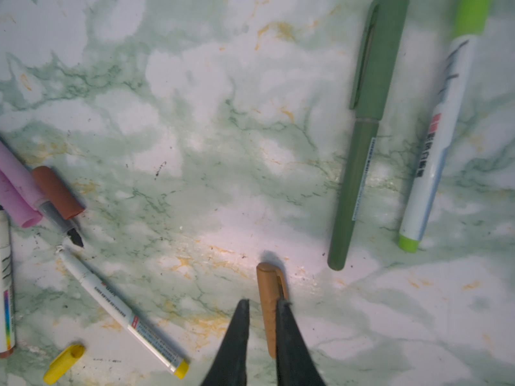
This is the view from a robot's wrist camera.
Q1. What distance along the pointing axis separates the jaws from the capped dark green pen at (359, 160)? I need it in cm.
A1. ~4.5 centimetres

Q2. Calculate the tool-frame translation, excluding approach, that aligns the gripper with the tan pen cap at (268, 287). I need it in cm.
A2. 0.6 centimetres right, 2.5 centimetres down

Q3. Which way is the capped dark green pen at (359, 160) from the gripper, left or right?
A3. right

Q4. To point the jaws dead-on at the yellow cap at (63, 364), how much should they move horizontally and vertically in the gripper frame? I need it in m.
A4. 0.160 metres left, 0.113 metres down

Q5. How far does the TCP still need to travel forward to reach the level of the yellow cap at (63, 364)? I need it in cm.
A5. ~3.7 centimetres

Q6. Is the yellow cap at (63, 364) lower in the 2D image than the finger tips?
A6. yes

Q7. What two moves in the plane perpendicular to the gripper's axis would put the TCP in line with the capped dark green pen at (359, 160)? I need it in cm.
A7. 5.3 centimetres right, 4.8 centimetres up

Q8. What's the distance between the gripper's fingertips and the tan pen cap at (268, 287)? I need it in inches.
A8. ~1.6 inches

